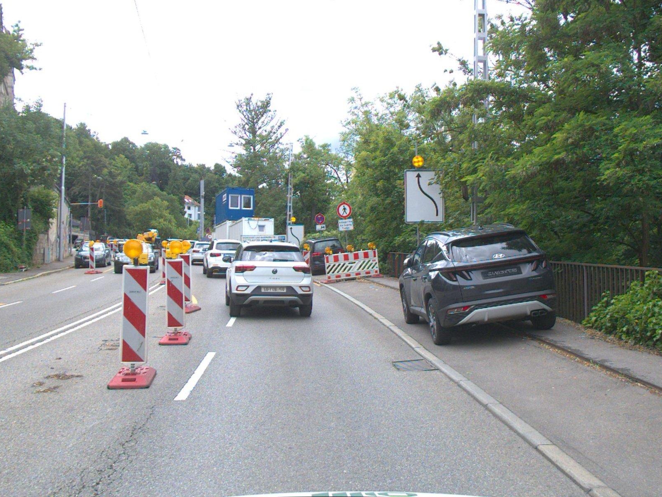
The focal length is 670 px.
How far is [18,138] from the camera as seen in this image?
3392 cm

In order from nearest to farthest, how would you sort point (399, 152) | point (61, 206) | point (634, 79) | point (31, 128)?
point (634, 79) < point (399, 152) < point (31, 128) < point (61, 206)

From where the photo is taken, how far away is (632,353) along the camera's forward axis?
26.3 ft

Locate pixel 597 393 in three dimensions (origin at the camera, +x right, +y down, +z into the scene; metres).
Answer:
(2.65, 1.37, 6.67)

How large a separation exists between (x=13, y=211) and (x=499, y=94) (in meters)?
29.4

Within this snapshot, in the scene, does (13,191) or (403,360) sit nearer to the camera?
(403,360)

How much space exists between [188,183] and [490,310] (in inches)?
200

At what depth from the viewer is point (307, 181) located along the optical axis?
170ft

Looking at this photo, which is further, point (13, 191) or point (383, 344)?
point (13, 191)

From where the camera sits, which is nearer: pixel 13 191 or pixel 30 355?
pixel 30 355

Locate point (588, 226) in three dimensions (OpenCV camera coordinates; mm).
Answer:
(5880, -485, 15277)

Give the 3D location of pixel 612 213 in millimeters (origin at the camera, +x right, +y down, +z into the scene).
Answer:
(4590, -537, 10909)

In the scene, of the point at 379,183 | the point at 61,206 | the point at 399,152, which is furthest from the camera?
the point at 61,206

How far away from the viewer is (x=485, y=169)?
11966 mm

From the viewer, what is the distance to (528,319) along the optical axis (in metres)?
10.3

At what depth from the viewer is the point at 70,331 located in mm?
11632

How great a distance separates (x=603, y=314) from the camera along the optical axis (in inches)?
408

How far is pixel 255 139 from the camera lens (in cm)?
6041

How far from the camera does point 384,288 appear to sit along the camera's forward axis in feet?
69.5

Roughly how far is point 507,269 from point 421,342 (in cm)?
180

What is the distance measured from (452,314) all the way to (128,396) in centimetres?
472

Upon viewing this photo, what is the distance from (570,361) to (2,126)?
105 ft

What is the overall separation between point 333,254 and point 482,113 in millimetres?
11442
